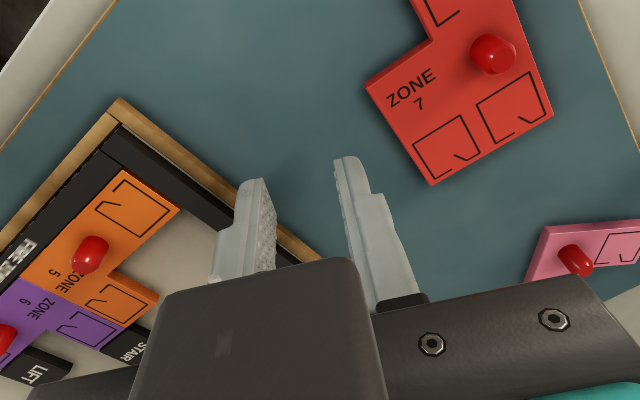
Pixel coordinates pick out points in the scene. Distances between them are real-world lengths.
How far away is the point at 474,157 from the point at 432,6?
8.3 cm

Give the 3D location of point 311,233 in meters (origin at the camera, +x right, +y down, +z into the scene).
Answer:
(-0.005, 0.021, 0.243)

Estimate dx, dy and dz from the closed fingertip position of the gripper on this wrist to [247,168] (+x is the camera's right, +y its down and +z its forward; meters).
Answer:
(-0.033, -0.012, 0.054)

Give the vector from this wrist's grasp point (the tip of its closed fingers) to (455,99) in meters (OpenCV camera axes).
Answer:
(0.073, -0.044, 0.031)

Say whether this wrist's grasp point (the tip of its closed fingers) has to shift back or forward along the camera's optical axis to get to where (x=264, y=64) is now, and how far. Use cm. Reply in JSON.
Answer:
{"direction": "forward", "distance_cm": 2.3}

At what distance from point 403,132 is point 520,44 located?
0.07 m

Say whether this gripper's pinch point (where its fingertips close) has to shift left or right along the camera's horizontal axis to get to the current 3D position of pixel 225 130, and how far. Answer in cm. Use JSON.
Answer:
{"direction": "left", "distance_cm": 4.2}

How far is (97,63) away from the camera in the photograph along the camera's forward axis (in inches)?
6.94

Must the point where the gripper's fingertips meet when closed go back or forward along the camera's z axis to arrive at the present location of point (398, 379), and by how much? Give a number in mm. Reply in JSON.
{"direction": "back", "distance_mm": 96}

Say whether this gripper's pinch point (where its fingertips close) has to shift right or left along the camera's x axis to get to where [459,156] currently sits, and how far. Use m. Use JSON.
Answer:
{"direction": "right", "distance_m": 0.082}

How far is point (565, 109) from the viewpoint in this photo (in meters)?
0.21

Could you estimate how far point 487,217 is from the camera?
9.67 inches

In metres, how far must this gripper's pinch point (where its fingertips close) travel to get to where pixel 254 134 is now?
0.06

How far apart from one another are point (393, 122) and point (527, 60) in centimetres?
6.7

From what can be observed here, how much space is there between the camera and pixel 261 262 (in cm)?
12.1

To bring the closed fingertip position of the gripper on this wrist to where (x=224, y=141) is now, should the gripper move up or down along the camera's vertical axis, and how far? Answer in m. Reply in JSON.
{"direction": "up", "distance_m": 0.026}

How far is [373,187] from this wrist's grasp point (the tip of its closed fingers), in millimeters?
77

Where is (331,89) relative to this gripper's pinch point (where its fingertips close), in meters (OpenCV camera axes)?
(0.012, -0.050, 0.032)

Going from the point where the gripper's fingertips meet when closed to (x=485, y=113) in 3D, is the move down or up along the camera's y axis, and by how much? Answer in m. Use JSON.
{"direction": "up", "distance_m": 0.039}

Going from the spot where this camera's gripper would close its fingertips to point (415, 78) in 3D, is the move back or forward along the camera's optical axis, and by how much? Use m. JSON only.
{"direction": "forward", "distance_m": 0.023}
